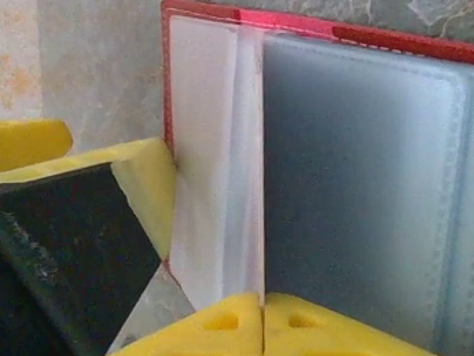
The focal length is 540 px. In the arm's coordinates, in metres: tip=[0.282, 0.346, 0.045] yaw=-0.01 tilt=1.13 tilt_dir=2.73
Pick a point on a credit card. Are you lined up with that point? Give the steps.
Credit card: pixel (217, 175)
Going straight down, the gripper lands at: (345, 299)
Gap right in the picture ≈ -0.063 m
Gap up in the picture ≈ 0.012 m
Picture right, in the arm's axes = (cos(yaw), sin(yaw)) = (cos(-0.01), sin(-0.01)) = (1.000, -0.010)
Picture up, in the arm's axes = (-sin(yaw), cos(yaw)) = (0.010, 1.000)
Move = gap right × picture right + gap up × picture up = -0.063 × (1.000, -0.010) + 0.012 × (0.010, 1.000) = (-0.063, 0.013) m
New position = tip + move = (0.282, 0.346) + (-0.063, 0.013) = (0.219, 0.359) m
Distance to move = √((-0.063)² + 0.013²) = 0.064 m
Lined up (within 0.02 m)? 0.064 ≥ 0.02, so no
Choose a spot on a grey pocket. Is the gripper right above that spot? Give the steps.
Grey pocket: pixel (367, 190)
Going straight down, the gripper lands at: (345, 299)
Gap right in the picture ≈ 0.005 m
Gap up in the picture ≈ 0.022 m
Picture right, in the arm's axes = (cos(yaw), sin(yaw)) = (cos(-0.01), sin(-0.01)) = (1.000, -0.010)
Picture up, in the arm's axes = (-sin(yaw), cos(yaw)) = (0.010, 1.000)
Move = gap right × picture right + gap up × picture up = 0.005 × (1.000, -0.010) + 0.022 × (0.010, 1.000) = (0.005, 0.022) m
New position = tip + move = (0.282, 0.346) + (0.005, 0.022) = (0.287, 0.368) m
Distance to move = √(0.005² + 0.022²) = 0.023 m
Lined up (within 0.02 m)? 0.023 ≥ 0.02, so no
